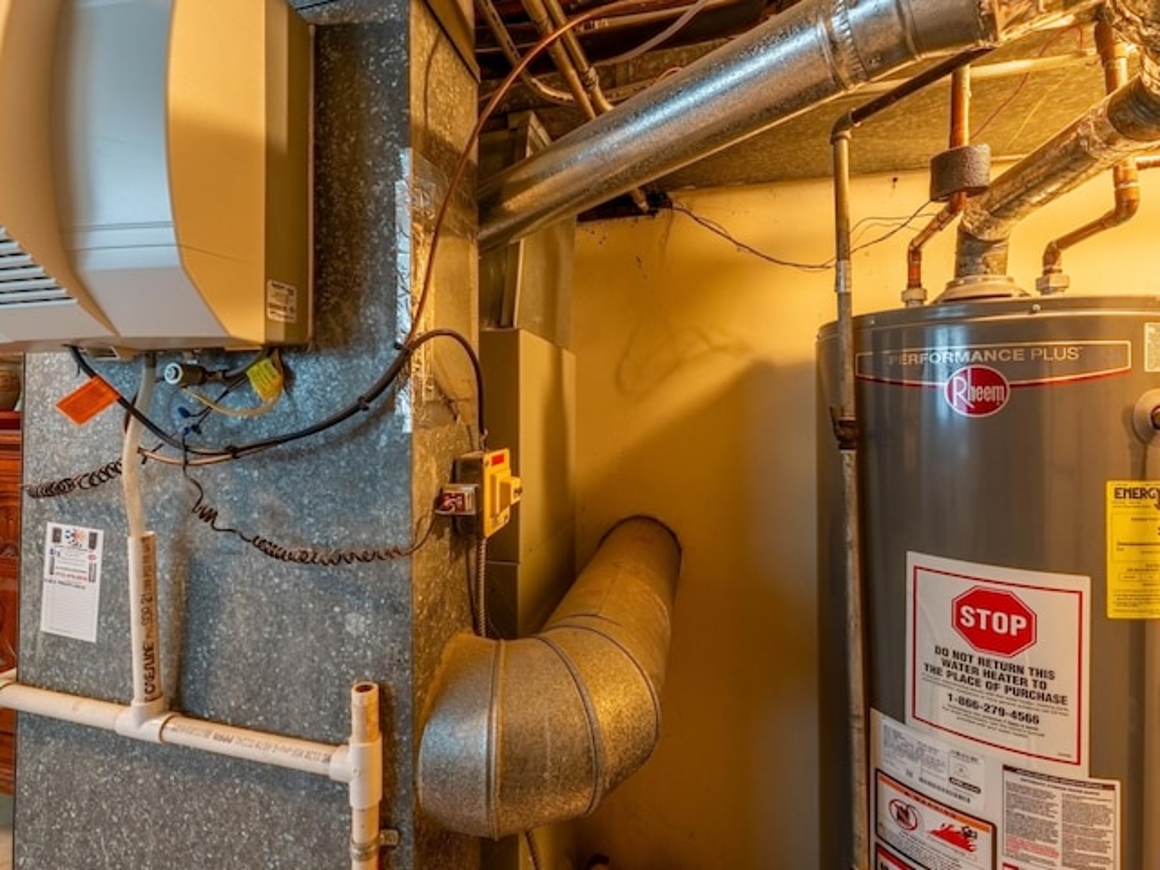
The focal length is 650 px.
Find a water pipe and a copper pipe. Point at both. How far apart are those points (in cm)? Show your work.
Water pipe: at (140, 564), depth ~ 69.2 cm
Copper pipe: at (1119, 173), depth ~ 89.5 cm
Gap across the image ~ 131.8 cm
Depth gap = 89.5 - 69.2 = 20.3 cm
Straight-line distance = sqrt(gap across the image**2 + depth gap**2) = sqrt(131.8**2 + 20.3**2) = 133.4 cm
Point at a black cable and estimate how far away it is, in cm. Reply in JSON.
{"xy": [272, 441], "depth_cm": 66.3}
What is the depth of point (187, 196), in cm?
53.8
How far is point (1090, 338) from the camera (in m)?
0.63
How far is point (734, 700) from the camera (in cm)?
125.1
